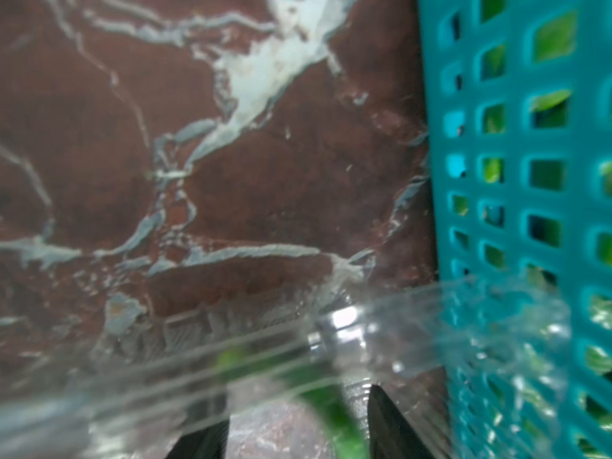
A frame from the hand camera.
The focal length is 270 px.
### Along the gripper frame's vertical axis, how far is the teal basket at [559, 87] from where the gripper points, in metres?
0.089 metres up

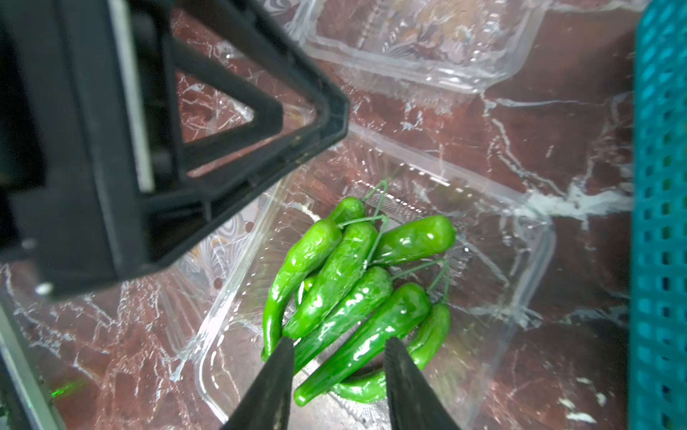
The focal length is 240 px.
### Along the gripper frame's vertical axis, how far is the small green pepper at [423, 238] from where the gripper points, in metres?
0.006 metres up

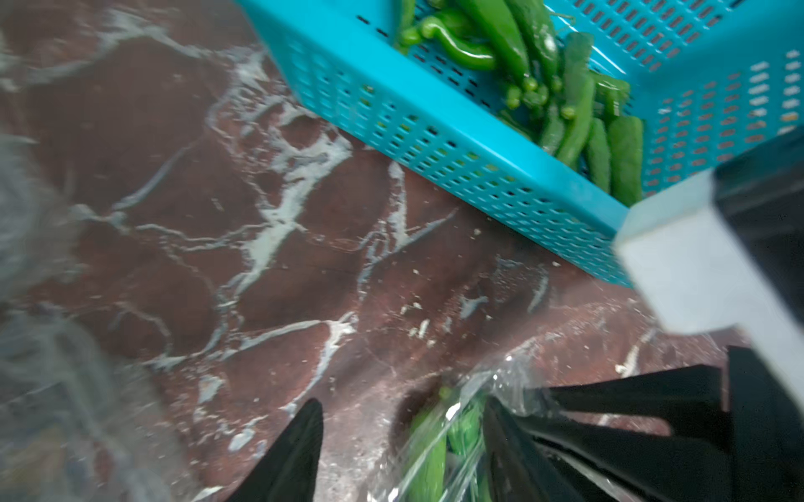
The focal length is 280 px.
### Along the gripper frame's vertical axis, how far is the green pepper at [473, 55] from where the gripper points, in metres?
0.112 metres up

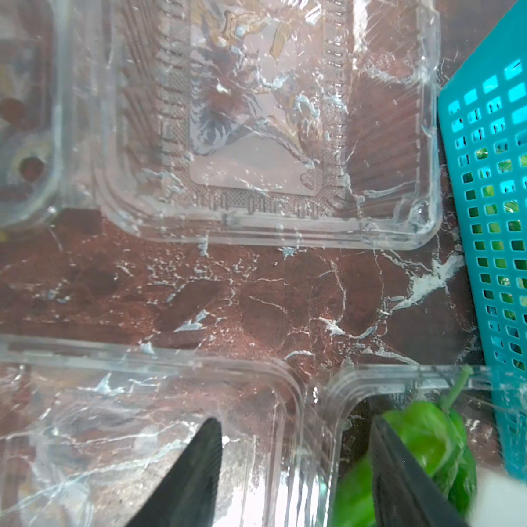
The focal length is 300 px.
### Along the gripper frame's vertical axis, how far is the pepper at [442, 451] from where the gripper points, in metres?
0.061 metres down

